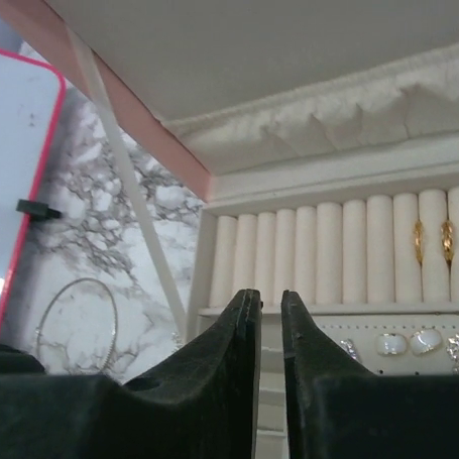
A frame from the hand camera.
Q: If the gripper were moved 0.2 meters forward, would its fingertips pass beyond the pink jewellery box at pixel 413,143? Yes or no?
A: Yes.
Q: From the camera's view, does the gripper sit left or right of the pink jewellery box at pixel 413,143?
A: Left.
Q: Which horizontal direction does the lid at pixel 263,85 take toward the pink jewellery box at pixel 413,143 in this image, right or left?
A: Right.
